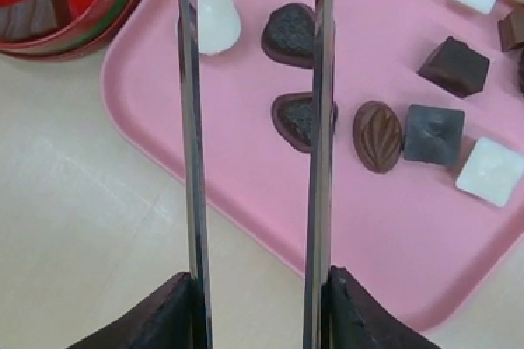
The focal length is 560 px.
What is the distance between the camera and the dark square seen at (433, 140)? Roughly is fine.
262mm.
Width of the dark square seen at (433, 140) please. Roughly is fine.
27mm.
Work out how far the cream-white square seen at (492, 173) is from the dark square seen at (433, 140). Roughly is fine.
32mm.
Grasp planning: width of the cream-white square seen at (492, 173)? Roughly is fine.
26mm.
